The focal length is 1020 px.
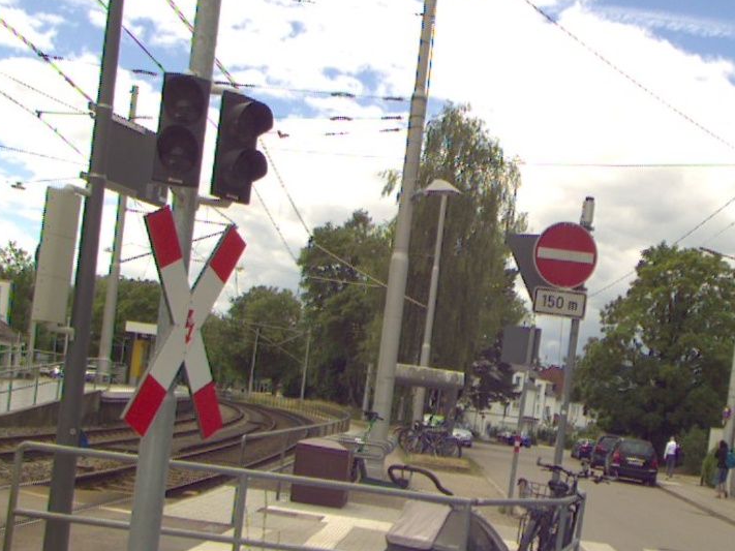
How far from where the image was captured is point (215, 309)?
20.3ft

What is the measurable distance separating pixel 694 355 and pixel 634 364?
425 cm

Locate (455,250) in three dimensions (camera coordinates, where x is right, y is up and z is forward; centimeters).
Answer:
(401, 102, 4624)

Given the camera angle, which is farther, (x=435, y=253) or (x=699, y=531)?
(x=435, y=253)

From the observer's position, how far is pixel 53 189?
6849 millimetres

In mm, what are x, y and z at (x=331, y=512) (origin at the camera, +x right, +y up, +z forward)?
(-484, -3098, 13698)

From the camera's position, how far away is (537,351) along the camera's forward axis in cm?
1613

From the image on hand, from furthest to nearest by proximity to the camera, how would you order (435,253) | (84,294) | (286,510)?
(435,253)
(286,510)
(84,294)

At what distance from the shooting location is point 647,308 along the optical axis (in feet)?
192

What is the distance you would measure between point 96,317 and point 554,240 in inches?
171

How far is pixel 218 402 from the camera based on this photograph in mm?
6280

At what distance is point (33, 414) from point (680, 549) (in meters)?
16.1

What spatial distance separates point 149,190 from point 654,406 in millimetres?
55514

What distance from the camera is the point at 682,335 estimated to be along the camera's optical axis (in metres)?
57.6

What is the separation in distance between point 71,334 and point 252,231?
1593 mm

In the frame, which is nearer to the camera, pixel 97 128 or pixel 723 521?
pixel 97 128

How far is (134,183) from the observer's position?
24.8ft

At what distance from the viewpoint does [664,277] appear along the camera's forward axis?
195 feet

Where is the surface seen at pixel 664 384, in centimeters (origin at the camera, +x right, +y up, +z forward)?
(1794, -623, 6021)

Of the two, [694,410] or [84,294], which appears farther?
[694,410]

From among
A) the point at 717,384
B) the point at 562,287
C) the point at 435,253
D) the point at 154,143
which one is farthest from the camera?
the point at 717,384

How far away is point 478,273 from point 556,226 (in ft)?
121

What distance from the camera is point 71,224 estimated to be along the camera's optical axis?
6887 mm
